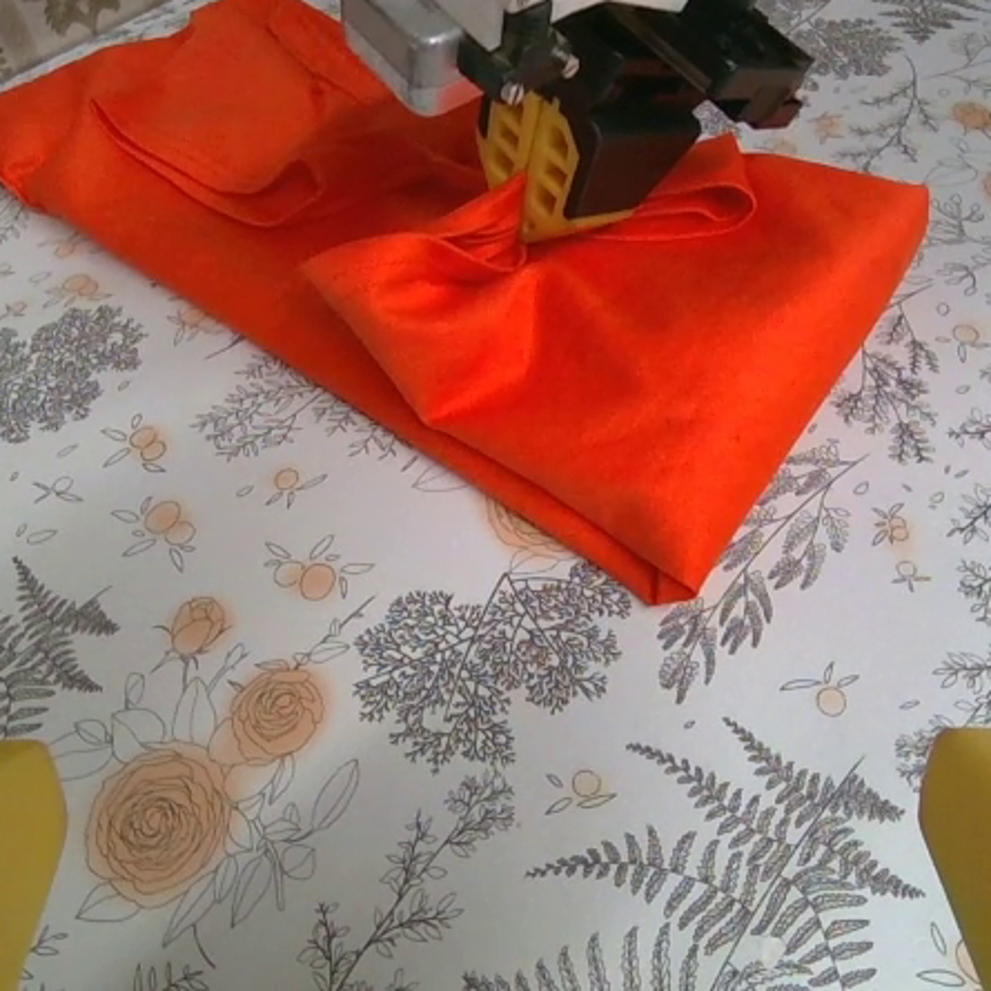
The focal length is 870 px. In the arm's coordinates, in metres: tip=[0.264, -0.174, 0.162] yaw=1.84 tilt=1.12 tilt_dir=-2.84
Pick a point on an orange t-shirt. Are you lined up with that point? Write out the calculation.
Orange t-shirt: pixel (644, 346)
Going straight down, the gripper lands at: (528, 973)
Gap right in the image: about 0.044 m
Gap up in the image: about 0.167 m
Image right, in the arm's axes = (cos(yaw), sin(yaw)) = (cos(1.84), sin(1.84)) = (-0.266, 0.964)
Image up, in the arm's axes = (-sin(yaw), cos(yaw)) = (-0.964, -0.266)
Move = gap right * image right + gap up * image up = 0.044 * (-0.266, 0.964) + 0.167 * (-0.964, -0.266) = (-0.173, -0.002) m
New position = tip + move = (0.264, -0.174) + (-0.173, -0.002) = (0.091, -0.176) m
Distance to move = sqrt((-0.173)^2 + (-0.002)^2) = 0.173 m
Lined up (within 0.02 m)? 0.173 >= 0.02, so no
